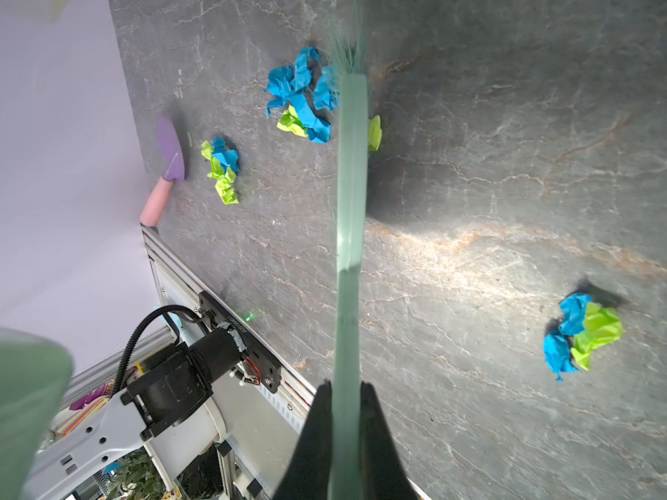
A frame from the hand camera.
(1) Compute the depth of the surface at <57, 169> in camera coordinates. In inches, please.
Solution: ~18.2 in
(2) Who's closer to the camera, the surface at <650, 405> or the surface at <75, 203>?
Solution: the surface at <650, 405>
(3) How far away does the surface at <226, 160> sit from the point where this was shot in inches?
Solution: ~11.6 in
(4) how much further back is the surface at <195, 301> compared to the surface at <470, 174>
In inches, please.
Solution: ~15.0 in
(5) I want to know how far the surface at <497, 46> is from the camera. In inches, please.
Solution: ~5.2 in
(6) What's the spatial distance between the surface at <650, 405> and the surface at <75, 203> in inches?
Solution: ~28.6 in
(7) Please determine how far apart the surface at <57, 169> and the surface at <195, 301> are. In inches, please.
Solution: ~11.4 in
